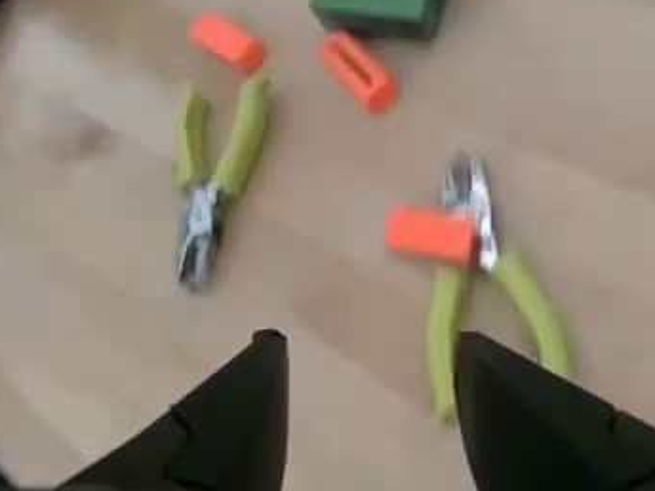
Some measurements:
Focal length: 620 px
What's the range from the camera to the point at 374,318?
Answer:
32.6 cm
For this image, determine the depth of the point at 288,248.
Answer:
35.8 cm
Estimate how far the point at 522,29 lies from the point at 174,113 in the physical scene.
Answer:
22.9 cm
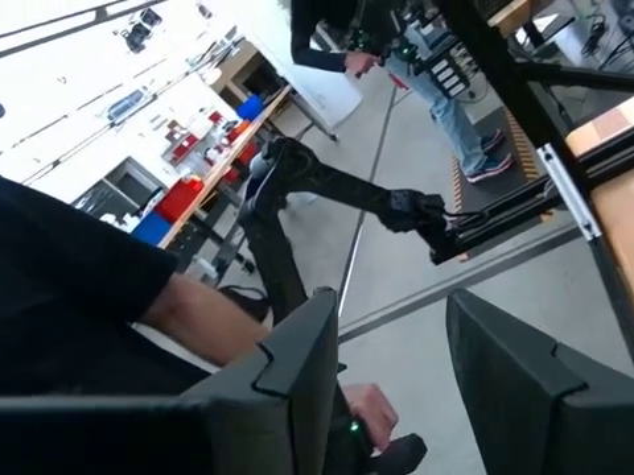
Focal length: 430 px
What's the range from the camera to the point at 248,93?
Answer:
582.2 cm
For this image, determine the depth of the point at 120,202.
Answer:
411.6 cm
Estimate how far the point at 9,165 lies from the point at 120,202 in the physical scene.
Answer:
102.9 cm
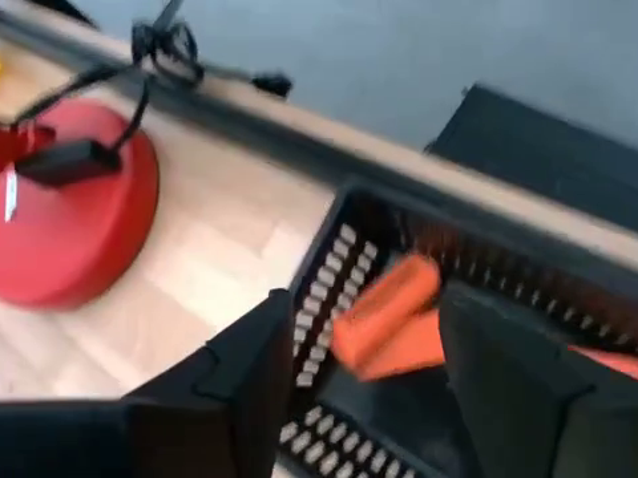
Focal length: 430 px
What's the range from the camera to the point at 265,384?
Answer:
7.4 cm
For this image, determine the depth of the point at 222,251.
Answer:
25.4 cm
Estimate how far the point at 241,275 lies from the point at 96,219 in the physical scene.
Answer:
9.6 cm
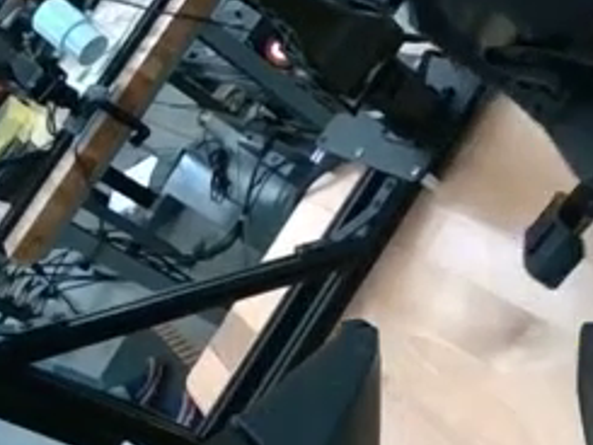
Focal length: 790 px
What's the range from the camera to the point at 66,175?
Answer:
181.3 cm
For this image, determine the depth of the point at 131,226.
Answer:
323.2 cm
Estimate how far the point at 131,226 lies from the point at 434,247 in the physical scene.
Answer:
270.4 cm
